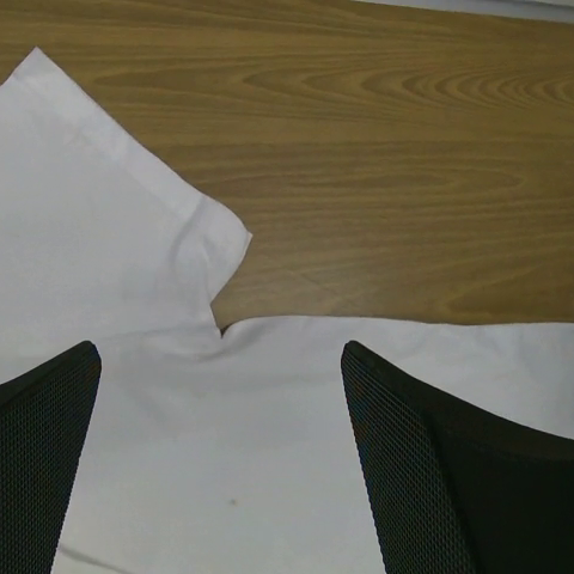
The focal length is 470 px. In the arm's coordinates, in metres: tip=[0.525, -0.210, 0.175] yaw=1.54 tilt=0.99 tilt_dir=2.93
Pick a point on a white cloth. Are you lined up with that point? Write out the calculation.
White cloth: at (47, 236)
Where the gripper would land if lowered straight down: (164, 343)
Offset right in the image ≈ -0.070 m
Offset up in the image ≈ 0.064 m
Image right, in the arm's axes = (cos(yaw), sin(yaw)) = (cos(1.54), sin(1.54)) = (0.031, 1.000)
Image up, in the arm's axes = (-sin(yaw), cos(yaw)) = (-1.000, 0.031)
Move = offset right * image right + offset up * image up = -0.070 * (0.031, 1.000) + 0.064 * (-1.000, 0.031) = (-0.066, -0.068) m
Target = tip + move = (0.525, -0.210) + (-0.066, -0.068) = (0.459, -0.278) m
Length of the move = sqrt((-0.066)^2 + (-0.068)^2) = 0.095 m
Lined up (within 0.02 m)? 0.095 >= 0.02, so no
